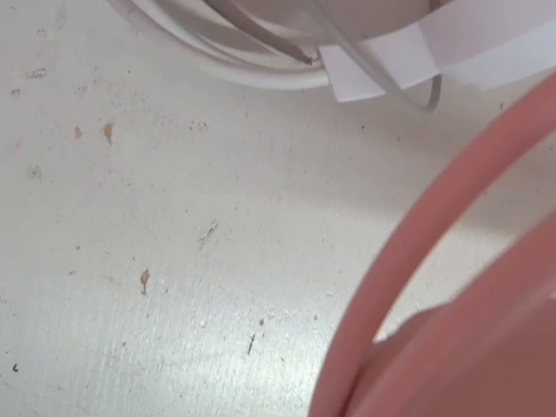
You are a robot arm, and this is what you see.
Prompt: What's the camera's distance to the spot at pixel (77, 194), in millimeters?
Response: 238 mm from the camera.

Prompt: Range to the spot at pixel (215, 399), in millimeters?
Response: 261 mm.

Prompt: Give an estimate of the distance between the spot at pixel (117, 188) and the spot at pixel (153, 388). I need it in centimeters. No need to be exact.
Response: 9 cm

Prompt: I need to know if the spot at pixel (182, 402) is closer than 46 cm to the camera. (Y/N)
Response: Y.

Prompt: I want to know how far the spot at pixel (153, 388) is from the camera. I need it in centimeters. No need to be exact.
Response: About 26 cm from the camera.

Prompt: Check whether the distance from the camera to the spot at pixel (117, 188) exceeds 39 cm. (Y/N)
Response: N.

